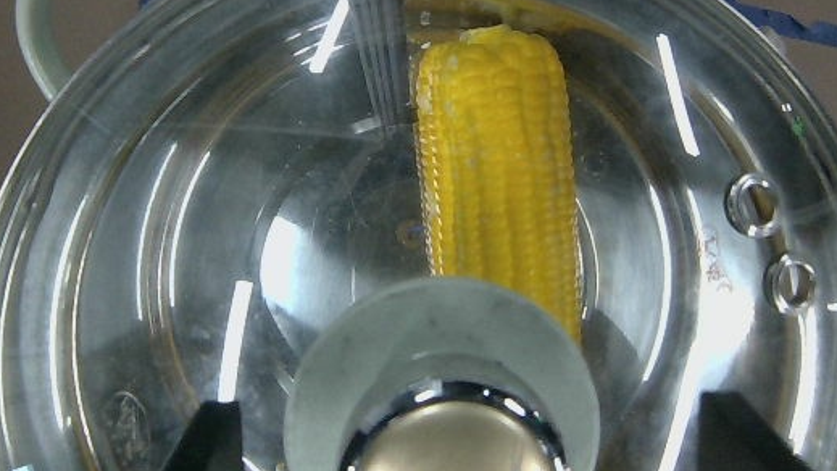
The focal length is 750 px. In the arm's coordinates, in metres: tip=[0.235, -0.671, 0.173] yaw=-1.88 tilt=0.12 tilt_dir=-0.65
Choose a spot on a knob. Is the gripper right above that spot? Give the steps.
Knob: pixel (449, 397)
Where the gripper would land: (464, 410)
Error right in the image ≈ -0.006 m
Error up in the image ≈ 0.012 m
Image right, in the arm's axes = (cos(yaw), sin(yaw)) = (cos(-1.88), sin(-1.88)) = (-0.304, -0.953)
Image up, in the arm's axes = (-sin(yaw), cos(yaw)) = (0.953, -0.304)
Move = error right · image right + error up · image up = -0.006 · (-0.304, -0.953) + 0.012 · (0.953, -0.304) = (0.013, 0.002) m
Goal = tip + move = (0.235, -0.671) + (0.013, 0.002) = (0.248, -0.669) m
Distance to move = √(0.013² + 0.002²) = 0.013 m
Lined up (within 0.02 m)? 0.013 < 0.02, so yes
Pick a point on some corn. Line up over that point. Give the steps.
Corn: pixel (495, 173)
Where the gripper would land: (464, 410)
Error right in the image ≈ 0.017 m
Error up in the image ≈ 0.048 m
Image right, in the arm's axes = (cos(yaw), sin(yaw)) = (cos(-1.88), sin(-1.88)) = (-0.304, -0.953)
Image up, in the arm's axes = (-sin(yaw), cos(yaw)) = (0.953, -0.304)
Move = error right · image right + error up · image up = 0.017 · (-0.304, -0.953) + 0.048 · (0.953, -0.304) = (0.041, -0.031) m
Goal = tip + move = (0.235, -0.671) + (0.041, -0.031) = (0.276, -0.702) m
Distance to move = √(0.041² + (-0.031)²) = 0.051 m
Already lined up (within 0.02 m)? 0.051 ≥ 0.02, so no
